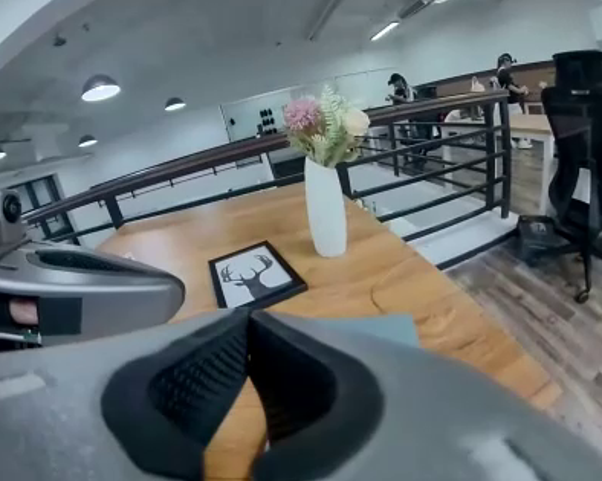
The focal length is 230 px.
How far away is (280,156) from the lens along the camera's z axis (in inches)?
235.28

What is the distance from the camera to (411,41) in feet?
14.624

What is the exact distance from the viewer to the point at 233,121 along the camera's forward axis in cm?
555.1

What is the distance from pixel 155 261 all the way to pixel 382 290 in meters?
0.563

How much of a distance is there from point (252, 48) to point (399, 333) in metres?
6.133

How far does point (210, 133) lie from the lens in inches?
209.81

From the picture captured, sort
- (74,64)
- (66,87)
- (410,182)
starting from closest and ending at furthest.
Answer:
(410,182), (74,64), (66,87)

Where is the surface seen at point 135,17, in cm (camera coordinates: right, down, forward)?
(-233.0, -329.7, 185.4)

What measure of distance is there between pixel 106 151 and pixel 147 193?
1722 millimetres

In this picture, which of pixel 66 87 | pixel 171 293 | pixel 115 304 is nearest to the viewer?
pixel 115 304

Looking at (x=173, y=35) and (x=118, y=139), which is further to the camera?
(x=118, y=139)

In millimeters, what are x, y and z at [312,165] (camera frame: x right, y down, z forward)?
(24, -135, 410)

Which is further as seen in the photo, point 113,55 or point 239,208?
point 113,55

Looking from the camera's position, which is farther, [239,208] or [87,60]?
[87,60]

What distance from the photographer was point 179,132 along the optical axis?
500.8 centimetres

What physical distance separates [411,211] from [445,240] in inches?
17.73

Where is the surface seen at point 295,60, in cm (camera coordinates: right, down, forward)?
(6.8, -447.6, 478.1)

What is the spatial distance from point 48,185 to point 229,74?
5878 mm

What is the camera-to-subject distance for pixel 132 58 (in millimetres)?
2805

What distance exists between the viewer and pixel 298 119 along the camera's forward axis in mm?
347

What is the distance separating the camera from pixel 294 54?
15.217ft

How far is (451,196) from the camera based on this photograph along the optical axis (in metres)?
1.406

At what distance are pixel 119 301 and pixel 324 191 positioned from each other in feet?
1.253
